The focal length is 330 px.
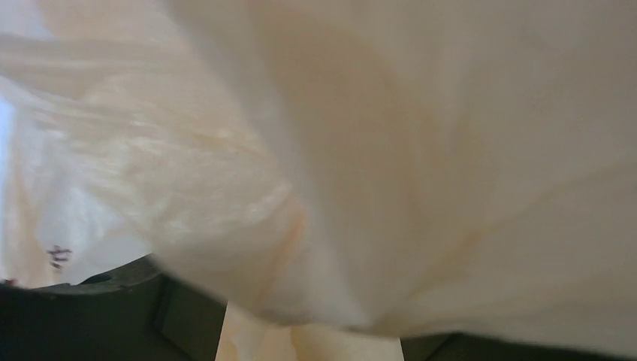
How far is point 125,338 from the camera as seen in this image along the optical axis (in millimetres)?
59

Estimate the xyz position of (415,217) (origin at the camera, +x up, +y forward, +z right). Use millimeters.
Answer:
(-21, 181, 55)

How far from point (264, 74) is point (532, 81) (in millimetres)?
157

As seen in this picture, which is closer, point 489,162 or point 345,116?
point 489,162

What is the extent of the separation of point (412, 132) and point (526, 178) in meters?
0.06

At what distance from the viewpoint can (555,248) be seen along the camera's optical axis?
0.15 metres

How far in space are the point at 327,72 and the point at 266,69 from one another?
4.2cm

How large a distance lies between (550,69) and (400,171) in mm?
90

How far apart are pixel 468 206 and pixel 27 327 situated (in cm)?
17.4

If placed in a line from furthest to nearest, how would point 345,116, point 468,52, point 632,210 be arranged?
point 345,116, point 468,52, point 632,210

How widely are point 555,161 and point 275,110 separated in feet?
0.52

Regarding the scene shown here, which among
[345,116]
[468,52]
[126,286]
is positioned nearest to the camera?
[126,286]

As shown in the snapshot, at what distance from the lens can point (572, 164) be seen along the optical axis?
15.8 centimetres

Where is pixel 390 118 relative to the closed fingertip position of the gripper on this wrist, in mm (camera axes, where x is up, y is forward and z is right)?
(55, 45, 47)

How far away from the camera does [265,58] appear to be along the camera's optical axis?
0.22 m

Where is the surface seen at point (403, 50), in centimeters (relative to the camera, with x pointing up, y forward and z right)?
(7.7, 19.3, 5.2)

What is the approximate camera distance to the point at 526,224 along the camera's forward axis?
160 mm

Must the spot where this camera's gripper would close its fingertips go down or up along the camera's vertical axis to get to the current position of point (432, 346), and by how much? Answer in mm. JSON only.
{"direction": "down", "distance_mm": 26}

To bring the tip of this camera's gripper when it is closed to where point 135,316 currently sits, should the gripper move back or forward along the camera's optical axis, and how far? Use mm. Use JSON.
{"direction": "back", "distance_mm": 88}

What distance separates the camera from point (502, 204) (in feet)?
0.54

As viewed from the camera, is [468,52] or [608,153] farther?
[468,52]

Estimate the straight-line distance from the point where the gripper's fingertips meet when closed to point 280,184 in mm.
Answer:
56

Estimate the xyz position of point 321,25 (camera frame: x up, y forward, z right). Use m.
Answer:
(0.101, 0.213, 0.004)

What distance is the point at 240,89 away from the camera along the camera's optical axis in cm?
22.0

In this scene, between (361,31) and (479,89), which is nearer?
(479,89)

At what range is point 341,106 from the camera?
0.675 feet

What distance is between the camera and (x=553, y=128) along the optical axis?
16.3 centimetres
